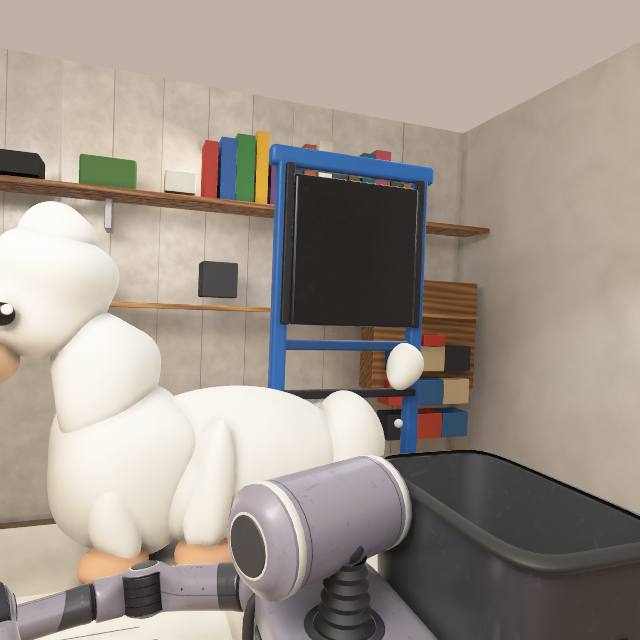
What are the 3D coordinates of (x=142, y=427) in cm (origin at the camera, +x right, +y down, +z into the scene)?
(-49.8, 30.2, 140.3)

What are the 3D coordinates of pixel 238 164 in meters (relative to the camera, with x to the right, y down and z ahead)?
(-0.511, -0.976, 3.137)

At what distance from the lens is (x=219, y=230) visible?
3.467 meters

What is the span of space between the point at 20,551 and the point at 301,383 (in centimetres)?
230.1

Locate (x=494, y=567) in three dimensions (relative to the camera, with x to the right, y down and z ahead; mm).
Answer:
(187, 266, 537)

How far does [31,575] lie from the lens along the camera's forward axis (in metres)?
1.435

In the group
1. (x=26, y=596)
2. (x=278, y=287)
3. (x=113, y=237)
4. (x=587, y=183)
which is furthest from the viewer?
(x=113, y=237)

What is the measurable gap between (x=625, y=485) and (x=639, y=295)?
101.3cm

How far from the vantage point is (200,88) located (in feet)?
11.123

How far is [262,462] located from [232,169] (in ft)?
7.028

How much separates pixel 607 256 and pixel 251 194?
6.978 feet

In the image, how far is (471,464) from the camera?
0.892m

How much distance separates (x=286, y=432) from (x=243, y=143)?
216.6cm

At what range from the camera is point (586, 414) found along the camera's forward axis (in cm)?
290.8

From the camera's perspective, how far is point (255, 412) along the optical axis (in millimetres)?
1589

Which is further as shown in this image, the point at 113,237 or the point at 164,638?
the point at 113,237

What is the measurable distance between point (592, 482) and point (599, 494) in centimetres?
7.1

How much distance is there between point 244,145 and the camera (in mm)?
3146

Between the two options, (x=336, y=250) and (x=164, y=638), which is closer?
(x=164, y=638)

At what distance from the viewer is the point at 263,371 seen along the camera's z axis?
3.608 m

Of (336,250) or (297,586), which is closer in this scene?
(297,586)

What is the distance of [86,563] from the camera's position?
4.464 feet

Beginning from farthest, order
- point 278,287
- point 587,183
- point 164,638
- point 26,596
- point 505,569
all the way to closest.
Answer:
point 587,183 > point 278,287 > point 26,596 > point 164,638 > point 505,569
